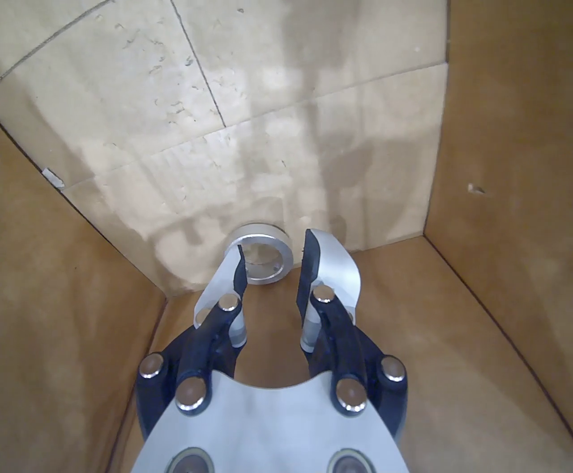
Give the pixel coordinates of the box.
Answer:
(493,314)

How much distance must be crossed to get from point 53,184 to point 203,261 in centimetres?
10.3

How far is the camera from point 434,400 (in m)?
0.10

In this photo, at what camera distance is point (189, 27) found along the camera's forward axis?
8.5 centimetres

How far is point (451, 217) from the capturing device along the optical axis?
0.13 metres

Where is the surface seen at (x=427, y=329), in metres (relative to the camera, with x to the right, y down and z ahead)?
(0.083, 0.055, 0.123)

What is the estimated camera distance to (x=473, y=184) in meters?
0.10

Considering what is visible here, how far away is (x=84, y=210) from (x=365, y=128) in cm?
17.9

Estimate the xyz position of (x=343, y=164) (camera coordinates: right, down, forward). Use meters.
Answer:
(0.036, -0.042, 0.129)

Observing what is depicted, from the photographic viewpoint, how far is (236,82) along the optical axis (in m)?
0.10

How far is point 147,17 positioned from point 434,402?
0.704 feet

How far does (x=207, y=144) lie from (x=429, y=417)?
174 mm

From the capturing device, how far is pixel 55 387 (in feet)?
0.32

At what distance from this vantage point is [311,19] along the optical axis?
85 mm

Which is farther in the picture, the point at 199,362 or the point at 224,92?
the point at 224,92

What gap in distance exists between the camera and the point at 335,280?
0.09 m

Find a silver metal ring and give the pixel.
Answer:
(263, 262)

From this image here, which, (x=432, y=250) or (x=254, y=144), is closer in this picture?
(x=254, y=144)
